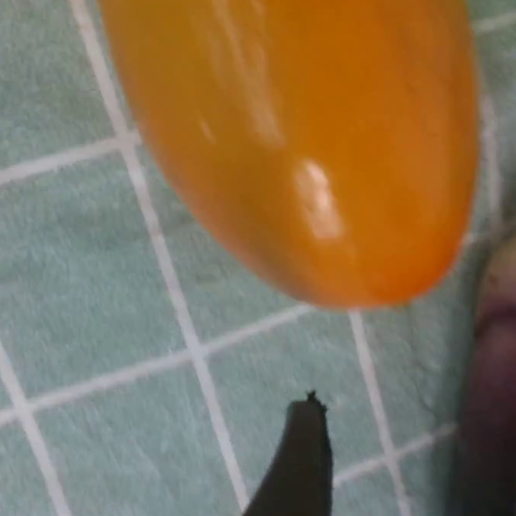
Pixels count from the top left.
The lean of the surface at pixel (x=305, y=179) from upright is 65 deg.
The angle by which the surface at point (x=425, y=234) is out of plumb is 70 deg.
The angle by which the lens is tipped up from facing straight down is 20 deg.
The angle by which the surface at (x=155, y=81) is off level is 62 deg.
